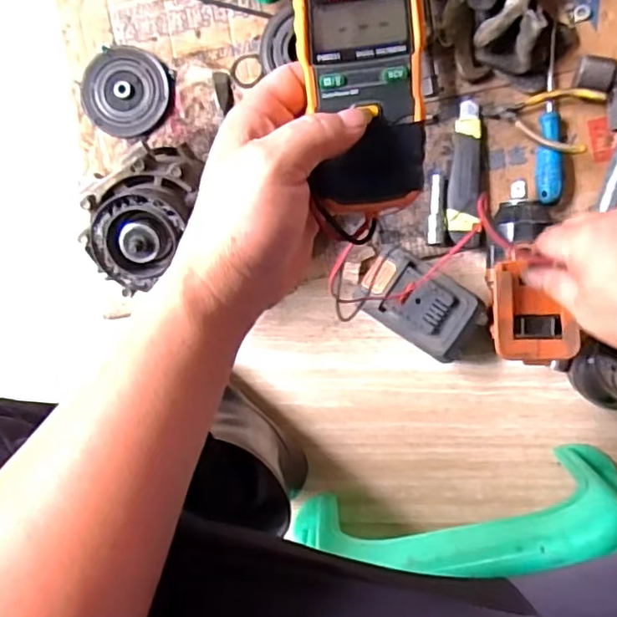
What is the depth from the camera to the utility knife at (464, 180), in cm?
65.5
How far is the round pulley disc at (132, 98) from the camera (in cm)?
71.4
